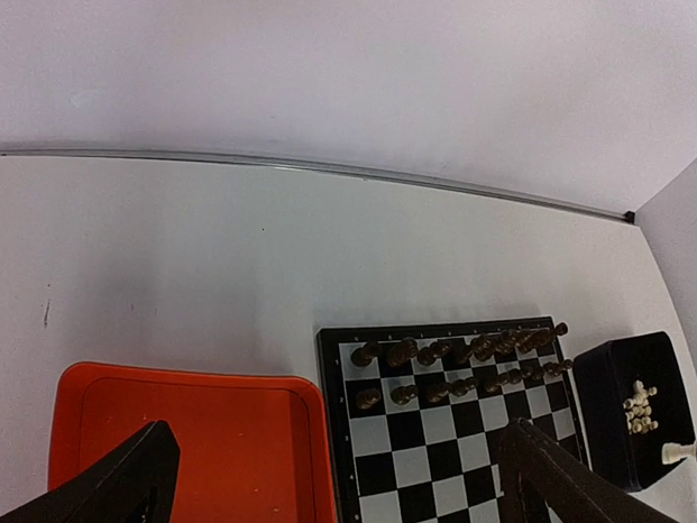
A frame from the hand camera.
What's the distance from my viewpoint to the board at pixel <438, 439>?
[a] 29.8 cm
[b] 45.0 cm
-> [a] 29.8 cm
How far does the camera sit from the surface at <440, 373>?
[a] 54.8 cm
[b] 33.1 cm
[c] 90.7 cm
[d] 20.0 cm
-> [b] 33.1 cm
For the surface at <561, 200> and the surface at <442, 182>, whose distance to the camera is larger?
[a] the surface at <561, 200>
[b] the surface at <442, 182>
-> [a] the surface at <561, 200>
